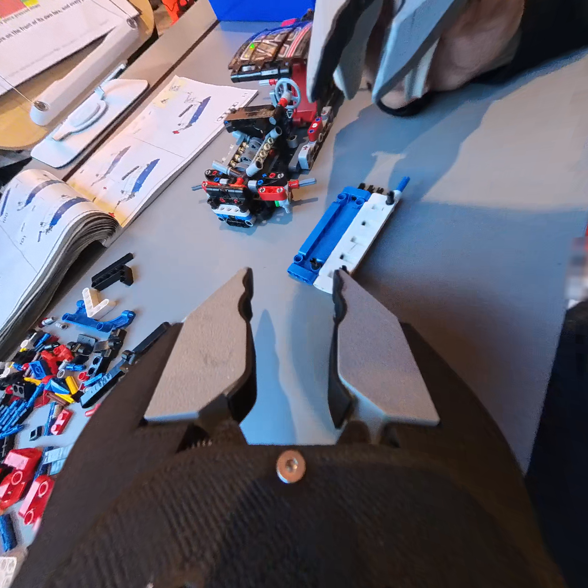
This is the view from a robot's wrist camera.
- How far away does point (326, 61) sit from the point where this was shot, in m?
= 0.125
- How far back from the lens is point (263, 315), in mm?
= 185
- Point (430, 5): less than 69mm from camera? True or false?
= false
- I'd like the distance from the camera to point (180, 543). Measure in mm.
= 41
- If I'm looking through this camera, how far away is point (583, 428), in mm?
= 113
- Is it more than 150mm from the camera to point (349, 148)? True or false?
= true
